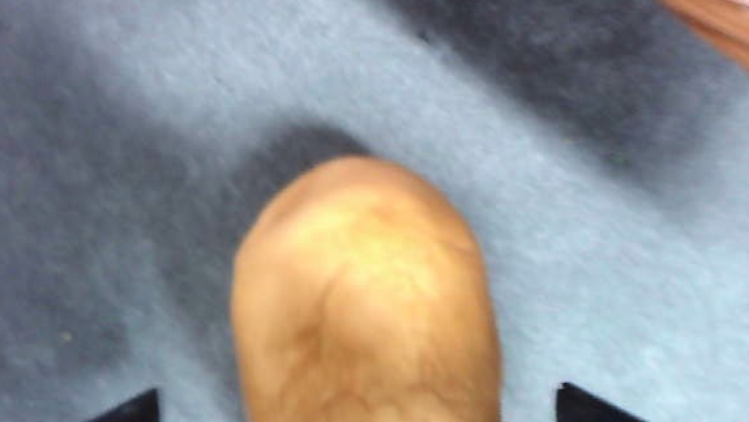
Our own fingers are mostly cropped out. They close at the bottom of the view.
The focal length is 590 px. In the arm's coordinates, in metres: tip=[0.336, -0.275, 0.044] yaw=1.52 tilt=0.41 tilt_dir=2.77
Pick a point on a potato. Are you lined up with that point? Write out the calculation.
Potato: pixel (371, 378)
Going straight down, the gripper lands at: (359, 405)
Gap right in the image ≈ 0.000 m
Gap up in the image ≈ 0.009 m
Image right, in the arm's axes = (cos(yaw), sin(yaw)) = (cos(1.52), sin(1.52)) = (0.051, 0.999)
Image up, in the arm's axes = (-sin(yaw), cos(yaw)) = (-0.999, 0.051)
Move = gap right × image right + gap up × image up = 0.000 × (0.051, 0.999) + 0.009 × (-0.999, 0.051) = (-0.009, 0.000) m
Goal = tip + move = (0.336, -0.275) + (-0.009, 0.000) = (0.327, -0.275) m
Length of the move = √((-0.009)² + 0.000²) = 0.009 m
Lined up (within 0.02 m)? 0.009 < 0.02, so yes
